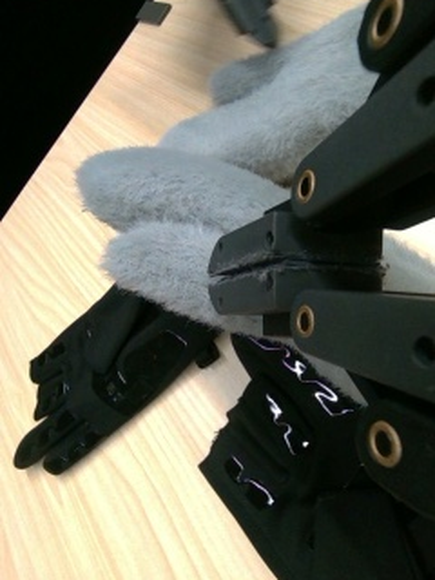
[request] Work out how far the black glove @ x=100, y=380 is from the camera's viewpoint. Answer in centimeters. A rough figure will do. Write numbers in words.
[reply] Twenty-six centimetres
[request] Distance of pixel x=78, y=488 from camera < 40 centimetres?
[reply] Yes
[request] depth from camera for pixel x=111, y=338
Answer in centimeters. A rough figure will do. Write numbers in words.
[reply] Twenty-six centimetres
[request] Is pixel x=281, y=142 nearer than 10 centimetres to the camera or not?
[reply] No
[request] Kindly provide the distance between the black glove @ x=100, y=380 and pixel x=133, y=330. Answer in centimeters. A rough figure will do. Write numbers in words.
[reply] Four centimetres
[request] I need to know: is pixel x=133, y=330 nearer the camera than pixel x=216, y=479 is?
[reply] No
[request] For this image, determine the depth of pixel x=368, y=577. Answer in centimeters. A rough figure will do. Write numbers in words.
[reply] Fourteen centimetres
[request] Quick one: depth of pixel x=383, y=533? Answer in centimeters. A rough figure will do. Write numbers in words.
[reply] Fifteen centimetres
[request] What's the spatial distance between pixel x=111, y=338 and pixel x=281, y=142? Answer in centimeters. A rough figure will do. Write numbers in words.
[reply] Sixteen centimetres
